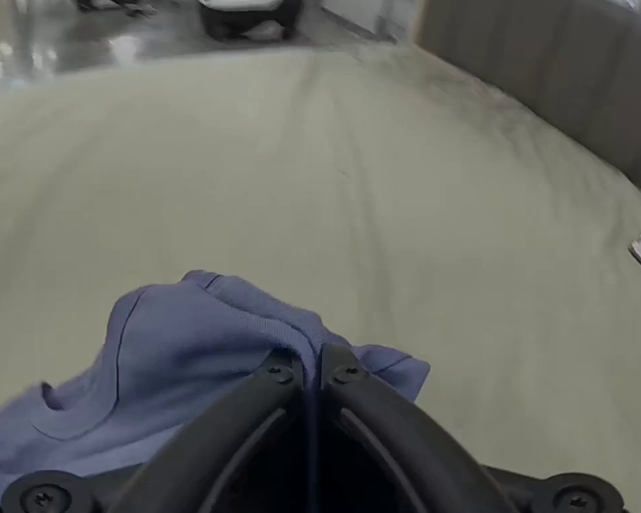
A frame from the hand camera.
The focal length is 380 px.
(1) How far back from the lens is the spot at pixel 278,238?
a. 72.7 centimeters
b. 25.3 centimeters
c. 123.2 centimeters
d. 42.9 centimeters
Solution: d
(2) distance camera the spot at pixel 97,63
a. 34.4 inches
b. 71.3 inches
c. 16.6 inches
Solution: b
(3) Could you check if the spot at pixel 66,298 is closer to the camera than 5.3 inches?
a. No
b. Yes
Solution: a
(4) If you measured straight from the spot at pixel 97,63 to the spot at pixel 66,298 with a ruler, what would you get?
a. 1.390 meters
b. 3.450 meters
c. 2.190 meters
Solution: c
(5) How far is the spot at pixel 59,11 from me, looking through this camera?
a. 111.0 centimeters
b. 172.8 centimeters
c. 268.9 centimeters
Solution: c
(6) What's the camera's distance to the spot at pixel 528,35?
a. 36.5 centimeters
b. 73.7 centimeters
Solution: b
